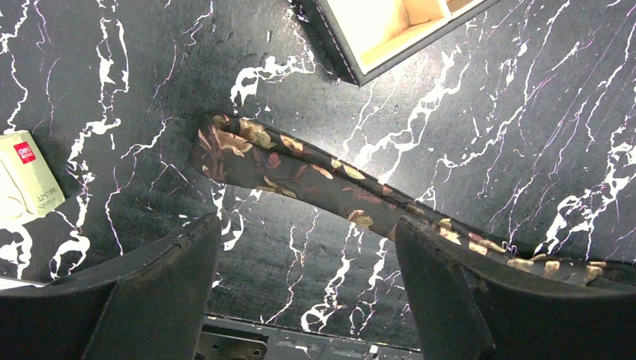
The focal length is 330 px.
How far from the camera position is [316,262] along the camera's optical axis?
0.964 feet

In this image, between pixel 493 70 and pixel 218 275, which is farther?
pixel 218 275

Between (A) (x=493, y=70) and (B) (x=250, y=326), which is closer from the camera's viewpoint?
(A) (x=493, y=70)

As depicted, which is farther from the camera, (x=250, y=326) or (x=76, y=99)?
(x=250, y=326)

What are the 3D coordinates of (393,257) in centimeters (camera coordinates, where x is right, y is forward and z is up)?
(7.6, 30.4, -7.0)

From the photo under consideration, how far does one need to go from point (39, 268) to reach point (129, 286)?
0.256 meters

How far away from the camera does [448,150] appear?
272 mm

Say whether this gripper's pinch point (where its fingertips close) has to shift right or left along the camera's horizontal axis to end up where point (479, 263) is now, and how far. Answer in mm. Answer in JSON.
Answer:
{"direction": "right", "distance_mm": 48}

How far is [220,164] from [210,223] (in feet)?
0.358

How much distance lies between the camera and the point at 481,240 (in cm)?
30.8

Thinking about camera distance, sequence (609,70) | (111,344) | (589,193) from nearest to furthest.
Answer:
(111,344) < (609,70) < (589,193)

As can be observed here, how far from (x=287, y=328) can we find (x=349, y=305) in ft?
0.212

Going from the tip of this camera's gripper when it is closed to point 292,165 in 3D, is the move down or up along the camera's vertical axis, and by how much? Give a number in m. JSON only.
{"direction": "up", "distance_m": 0.031}

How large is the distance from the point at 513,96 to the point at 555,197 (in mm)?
118

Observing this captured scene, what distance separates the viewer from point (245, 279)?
0.289 meters

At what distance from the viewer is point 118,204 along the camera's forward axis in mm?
247

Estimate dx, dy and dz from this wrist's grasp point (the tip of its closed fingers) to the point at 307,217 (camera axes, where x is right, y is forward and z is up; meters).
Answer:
(-0.002, 0.126, -0.012)

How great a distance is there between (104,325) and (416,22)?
23.4 centimetres

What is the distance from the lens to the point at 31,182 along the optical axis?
20.7 centimetres

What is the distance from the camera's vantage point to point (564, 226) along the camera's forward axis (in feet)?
1.057

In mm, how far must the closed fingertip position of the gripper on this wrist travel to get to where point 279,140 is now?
108

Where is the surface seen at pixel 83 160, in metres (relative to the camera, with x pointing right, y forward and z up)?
(-0.164, 0.231, 0.016)

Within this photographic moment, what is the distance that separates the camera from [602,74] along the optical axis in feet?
0.878

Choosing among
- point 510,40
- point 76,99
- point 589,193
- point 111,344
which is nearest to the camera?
point 111,344

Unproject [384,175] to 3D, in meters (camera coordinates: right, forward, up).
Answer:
(0.060, 0.271, 0.006)

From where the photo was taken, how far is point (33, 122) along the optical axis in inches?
8.54
